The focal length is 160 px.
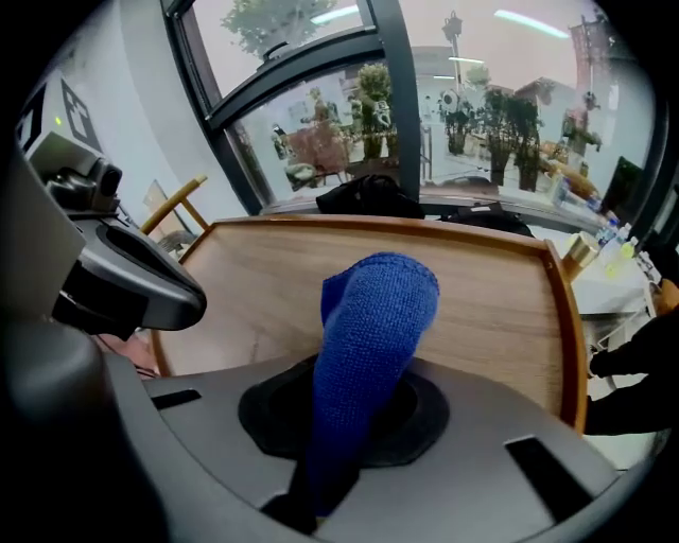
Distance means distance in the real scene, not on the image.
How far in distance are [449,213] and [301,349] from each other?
28.03 inches

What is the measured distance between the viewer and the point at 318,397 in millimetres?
63

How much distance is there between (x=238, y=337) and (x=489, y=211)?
29.44 inches

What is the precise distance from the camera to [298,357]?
11.8 cm

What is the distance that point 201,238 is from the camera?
1.078 ft

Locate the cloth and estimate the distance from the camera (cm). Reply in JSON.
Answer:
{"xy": [373, 329], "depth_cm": 5.5}

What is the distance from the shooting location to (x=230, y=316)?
0.158 meters

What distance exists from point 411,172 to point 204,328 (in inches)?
26.23

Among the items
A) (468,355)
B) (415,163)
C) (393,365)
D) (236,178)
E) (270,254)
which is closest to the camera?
(393,365)

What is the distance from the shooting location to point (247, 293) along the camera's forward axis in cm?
17.3

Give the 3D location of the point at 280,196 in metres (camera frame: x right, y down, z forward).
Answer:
(-0.499, -0.544, 1.082)

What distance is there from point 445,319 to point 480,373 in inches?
1.74

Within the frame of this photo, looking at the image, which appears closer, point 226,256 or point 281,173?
point 226,256

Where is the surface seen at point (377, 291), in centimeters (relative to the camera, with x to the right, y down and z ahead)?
(1.1, 0.8, 6.1)

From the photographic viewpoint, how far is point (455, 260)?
0.421 feet

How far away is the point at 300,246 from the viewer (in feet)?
0.643

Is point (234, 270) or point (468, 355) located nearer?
point (468, 355)

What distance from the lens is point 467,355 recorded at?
0.083 m
